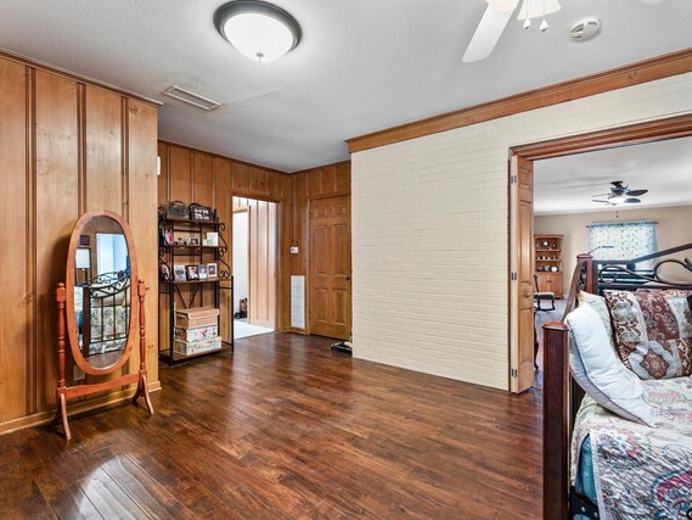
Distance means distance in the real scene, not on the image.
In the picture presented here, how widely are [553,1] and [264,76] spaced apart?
2.03 metres

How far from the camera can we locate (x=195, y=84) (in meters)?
2.98

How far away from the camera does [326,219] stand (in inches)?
222

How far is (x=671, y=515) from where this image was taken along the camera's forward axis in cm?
101

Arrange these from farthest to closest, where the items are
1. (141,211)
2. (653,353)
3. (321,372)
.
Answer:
(321,372)
(141,211)
(653,353)

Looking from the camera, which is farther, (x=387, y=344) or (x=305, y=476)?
(x=387, y=344)

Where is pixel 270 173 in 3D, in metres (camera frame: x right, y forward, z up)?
(-1.23, 5.80, 1.42)

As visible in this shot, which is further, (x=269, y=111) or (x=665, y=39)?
(x=269, y=111)

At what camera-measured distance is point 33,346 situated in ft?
8.83

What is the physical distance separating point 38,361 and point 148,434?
1050 mm

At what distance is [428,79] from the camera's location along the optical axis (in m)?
2.86

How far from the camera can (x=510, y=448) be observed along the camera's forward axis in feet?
7.38

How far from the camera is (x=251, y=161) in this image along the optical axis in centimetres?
538

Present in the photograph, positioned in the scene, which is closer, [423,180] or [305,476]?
[305,476]

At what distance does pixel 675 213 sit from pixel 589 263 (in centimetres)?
988

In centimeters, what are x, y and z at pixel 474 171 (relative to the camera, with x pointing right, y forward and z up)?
(128, 341, 88)

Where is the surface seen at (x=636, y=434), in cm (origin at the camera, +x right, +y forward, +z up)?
(96, 112, -57)

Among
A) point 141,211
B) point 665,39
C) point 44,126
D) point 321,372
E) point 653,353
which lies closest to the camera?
point 653,353

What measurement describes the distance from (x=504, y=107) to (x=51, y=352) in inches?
170

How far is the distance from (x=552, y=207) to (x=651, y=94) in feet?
26.2

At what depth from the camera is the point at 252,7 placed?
6.56 feet

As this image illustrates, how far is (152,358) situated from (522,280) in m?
3.57

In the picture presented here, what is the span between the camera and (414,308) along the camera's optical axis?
387cm
